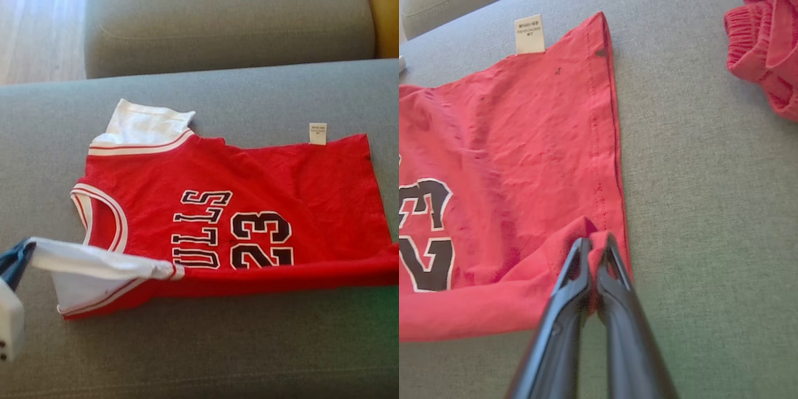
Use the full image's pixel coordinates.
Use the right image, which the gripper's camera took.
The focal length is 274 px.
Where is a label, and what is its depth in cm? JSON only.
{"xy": [528, 34], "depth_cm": 24.2}
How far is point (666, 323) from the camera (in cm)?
16.0
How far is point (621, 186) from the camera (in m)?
0.18
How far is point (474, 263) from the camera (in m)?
0.20
